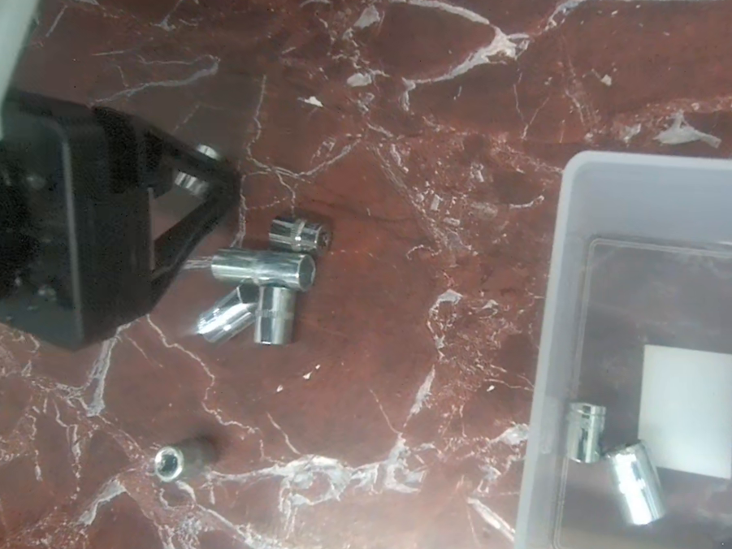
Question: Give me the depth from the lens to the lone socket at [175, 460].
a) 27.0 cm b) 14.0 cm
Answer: a)

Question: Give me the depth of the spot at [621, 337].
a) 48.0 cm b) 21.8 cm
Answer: b)

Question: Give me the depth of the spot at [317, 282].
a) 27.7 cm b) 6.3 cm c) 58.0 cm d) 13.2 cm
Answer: a)

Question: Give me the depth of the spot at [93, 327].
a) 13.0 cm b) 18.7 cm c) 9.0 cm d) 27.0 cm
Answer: b)

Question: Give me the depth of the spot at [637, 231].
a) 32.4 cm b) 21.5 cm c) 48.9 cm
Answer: b)

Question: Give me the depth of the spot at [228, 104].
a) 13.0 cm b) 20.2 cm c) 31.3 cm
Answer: c)

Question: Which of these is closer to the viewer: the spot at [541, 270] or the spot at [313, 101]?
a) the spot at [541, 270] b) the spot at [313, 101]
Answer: a)

